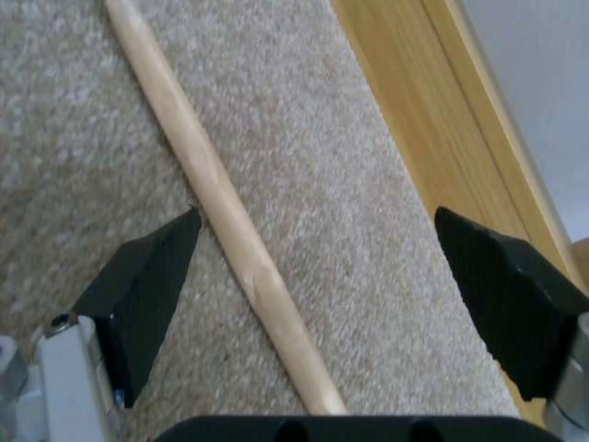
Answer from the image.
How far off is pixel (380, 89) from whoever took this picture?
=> Estimated at 13.2 in.
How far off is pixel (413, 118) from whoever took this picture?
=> Estimated at 12.7 in.
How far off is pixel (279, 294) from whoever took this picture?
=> Estimated at 5.5 in.
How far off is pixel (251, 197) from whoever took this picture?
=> Estimated at 6.7 in.
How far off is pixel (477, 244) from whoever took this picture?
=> Estimated at 4.1 in.
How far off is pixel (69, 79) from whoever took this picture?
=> Estimated at 4.8 in.
